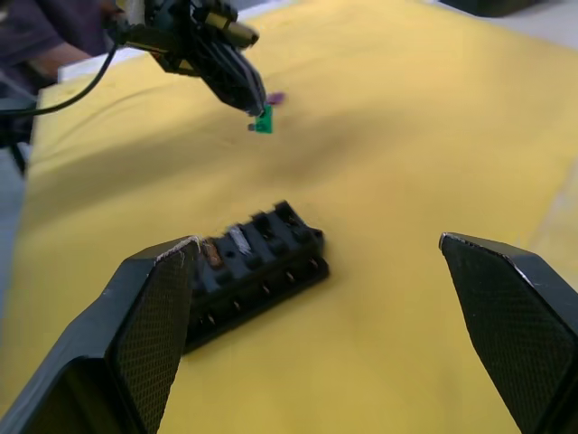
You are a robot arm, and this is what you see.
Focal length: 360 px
Query: Looking at this photo, is the point at (558, 325) farther from the camera than the point at (208, 42)?
Result: No
Query: Looking at this photo, is the point at (547, 213) farther from the camera than the point at (537, 277)?
Result: Yes
Query: Looking at this photo, is the point at (306, 152) farther from the camera than the point at (293, 290)?
Result: Yes
Query: what is distance between the point at (537, 277) and the point at (547, 213)
No need to be exact.
Result: 17 centimetres
Query: What distance is the point at (549, 220) from the camera at? No need to be exact.
Result: 20 centimetres
Query: Now find how far the point at (208, 42) is from the point at (549, 220). No need to be exact.
Result: 23 centimetres
Query: The point at (558, 325) is how far from the point at (293, 290)? No need to be exact.
Result: 14 centimetres
